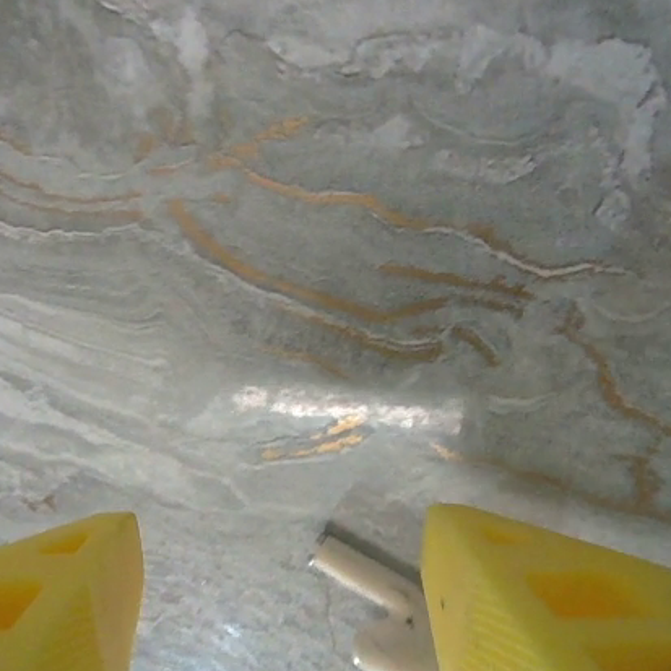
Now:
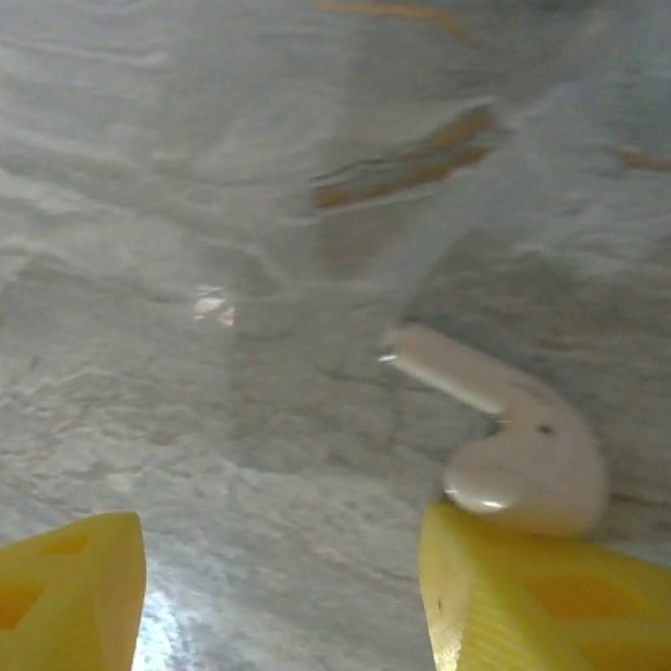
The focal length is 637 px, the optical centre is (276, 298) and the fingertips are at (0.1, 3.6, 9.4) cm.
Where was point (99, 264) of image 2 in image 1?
[125, 477]
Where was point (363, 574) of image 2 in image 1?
out of view
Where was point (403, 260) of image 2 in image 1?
[319, 497]
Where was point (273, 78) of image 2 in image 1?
[230, 382]
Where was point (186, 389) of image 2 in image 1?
[185, 565]
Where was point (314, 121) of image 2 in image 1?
[256, 409]
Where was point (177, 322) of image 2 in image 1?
[178, 521]
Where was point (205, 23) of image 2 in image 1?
[188, 347]
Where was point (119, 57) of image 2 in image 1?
[136, 358]
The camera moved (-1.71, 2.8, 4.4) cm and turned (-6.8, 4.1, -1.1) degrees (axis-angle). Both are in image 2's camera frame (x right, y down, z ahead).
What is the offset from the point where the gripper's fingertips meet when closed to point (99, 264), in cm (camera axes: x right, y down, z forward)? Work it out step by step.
Same point in image 1: (125, 477)
Lens distortion: small
Without the rotation = (125, 477) rotated by (6.8, -4.1, 1.1) degrees = (78, 397)
Disparity in y = 397 − 264 = 133 px
Pixels from centre = 397 − 298 = 99 px
Depth = (focal length × move down − pixels from centre × move ahead) ÷ disparity = (637 × 2.8 − 99 × 4.4) ÷ 133 = (1783.6 − 435.6) ÷ 133 = 1348 ÷ 133 = 10.1 cm
Right of the camera = (x − centre x) × depth ÷ focal length = (99 − 276) × 10.1 ÷ 637 = -2.8 cm
Down from the camera = (y − centre y) × depth ÷ focal length = (264 − 298) × 10.1 ÷ 637 = -0.5 cm
Offset = (right, down, depth) − fingertips = (-2.8, -0.5, 10.1) − (0.1, 3.6, 9.4) = (-2.9, -4.1, 0.7) cm
Between the fingers? no
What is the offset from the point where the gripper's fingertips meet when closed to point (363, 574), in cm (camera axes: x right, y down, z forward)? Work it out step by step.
Same point in image 1: out of view, so can't triangulate
Estimated depth ≈ 10.4 cm
Right of the camera = (x − centre x) × depth ÷ focal length = (363 − 276) × 10.4 ÷ 637 = 1.4 cm
Down from the camera = (y − centre y) × depth ÷ focal length = (574 − 298) × 10.4 ÷ 637 = 4.5 cm
Offset = (right, down, depth) − fingertips = (1.4, 4.5, 10.4) − (0.1, 3.6, 9.4) = (1.3, 0.9, 1.0) cm
Between the fingers? maybe
